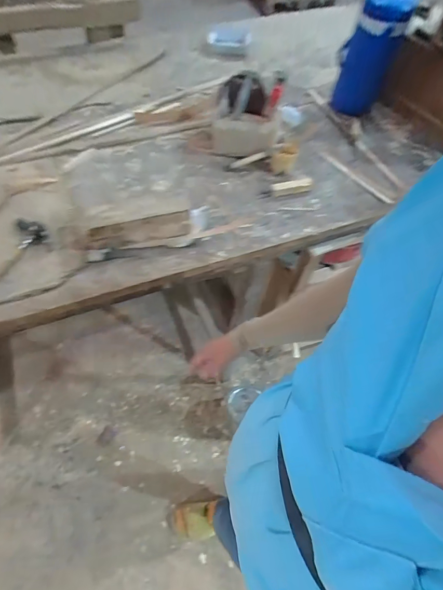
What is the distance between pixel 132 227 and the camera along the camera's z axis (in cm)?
66.4

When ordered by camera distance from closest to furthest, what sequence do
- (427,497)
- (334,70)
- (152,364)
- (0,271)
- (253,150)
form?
(427,497) < (0,271) < (253,150) < (334,70) < (152,364)

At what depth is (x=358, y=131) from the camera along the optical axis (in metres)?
1.00

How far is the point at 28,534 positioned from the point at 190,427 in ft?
2.22

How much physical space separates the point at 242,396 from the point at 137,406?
17.48 inches

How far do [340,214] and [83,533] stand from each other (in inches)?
49.98

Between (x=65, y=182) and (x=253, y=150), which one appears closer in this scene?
(x=65, y=182)

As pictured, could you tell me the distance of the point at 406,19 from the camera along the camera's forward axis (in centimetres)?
92.1

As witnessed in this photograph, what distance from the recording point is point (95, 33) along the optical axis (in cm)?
129.2

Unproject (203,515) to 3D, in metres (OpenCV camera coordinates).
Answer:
(-0.062, 0.748, 1.054)

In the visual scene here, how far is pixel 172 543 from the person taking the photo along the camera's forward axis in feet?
3.43

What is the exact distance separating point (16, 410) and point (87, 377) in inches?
12.11

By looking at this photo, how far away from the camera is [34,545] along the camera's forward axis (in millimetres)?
990

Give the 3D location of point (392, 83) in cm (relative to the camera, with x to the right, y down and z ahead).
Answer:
(44.1, -54.5, 100.9)

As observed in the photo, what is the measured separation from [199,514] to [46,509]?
552mm

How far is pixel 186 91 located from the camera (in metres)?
1.11

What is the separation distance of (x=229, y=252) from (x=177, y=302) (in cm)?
90.6

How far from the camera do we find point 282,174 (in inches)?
34.23

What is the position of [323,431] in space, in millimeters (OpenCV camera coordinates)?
(78, 108, 260)

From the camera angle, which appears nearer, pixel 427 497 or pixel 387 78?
pixel 427 497

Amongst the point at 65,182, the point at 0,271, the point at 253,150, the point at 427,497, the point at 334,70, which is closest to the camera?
the point at 427,497

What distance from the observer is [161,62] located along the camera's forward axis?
1.22 m

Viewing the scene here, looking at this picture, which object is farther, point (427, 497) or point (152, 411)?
point (152, 411)
